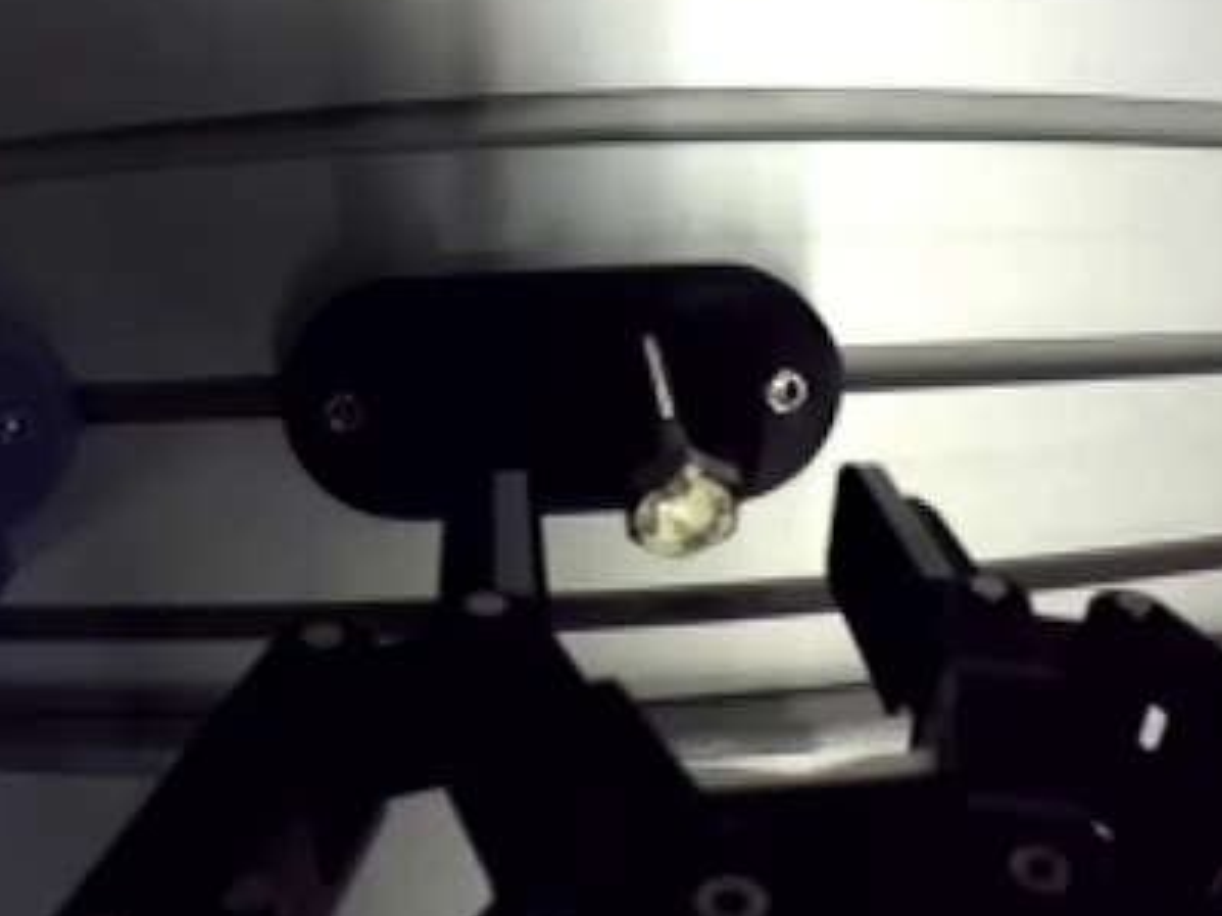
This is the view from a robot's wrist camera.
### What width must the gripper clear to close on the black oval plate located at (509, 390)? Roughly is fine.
It measures about 4 centimetres.

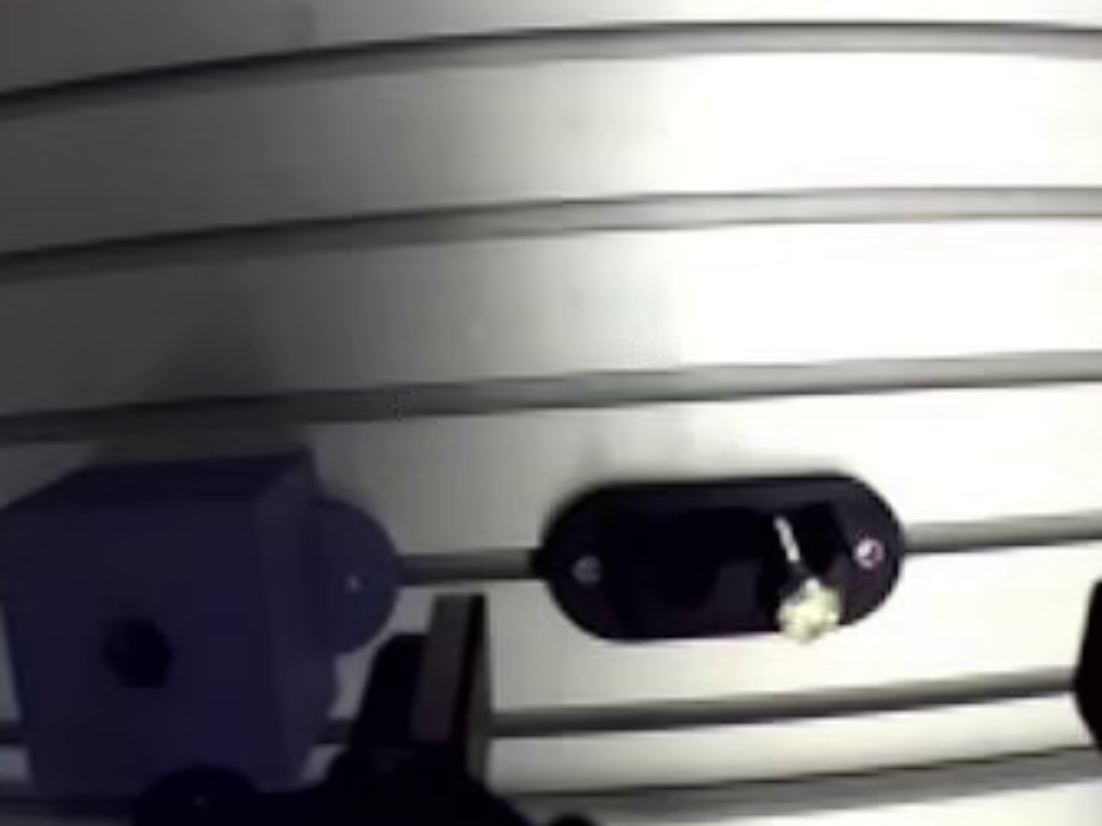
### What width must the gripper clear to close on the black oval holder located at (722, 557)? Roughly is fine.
It measures about 5 centimetres.

